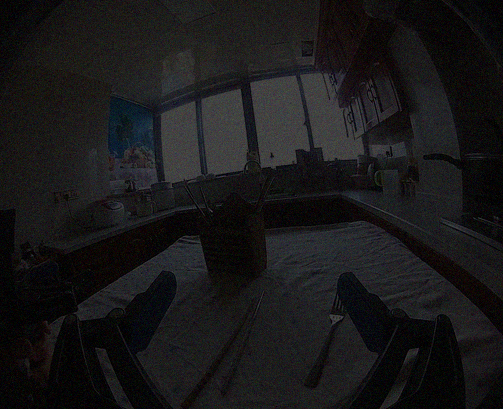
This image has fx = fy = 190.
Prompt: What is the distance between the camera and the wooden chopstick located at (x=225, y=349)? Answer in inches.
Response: 8.0 in.

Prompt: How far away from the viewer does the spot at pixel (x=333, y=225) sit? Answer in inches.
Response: 27.0 in.

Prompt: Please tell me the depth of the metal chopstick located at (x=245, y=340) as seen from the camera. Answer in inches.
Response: 8.7 in.

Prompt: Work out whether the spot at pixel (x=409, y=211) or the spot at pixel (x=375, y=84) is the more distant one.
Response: The spot at pixel (x=375, y=84).

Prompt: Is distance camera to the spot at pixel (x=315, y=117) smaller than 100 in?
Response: Yes.

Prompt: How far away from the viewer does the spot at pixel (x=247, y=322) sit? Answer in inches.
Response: 10.2 in.

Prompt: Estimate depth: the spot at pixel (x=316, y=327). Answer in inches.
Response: 9.0 in.

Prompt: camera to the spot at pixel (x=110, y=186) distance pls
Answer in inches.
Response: 58.1 in.

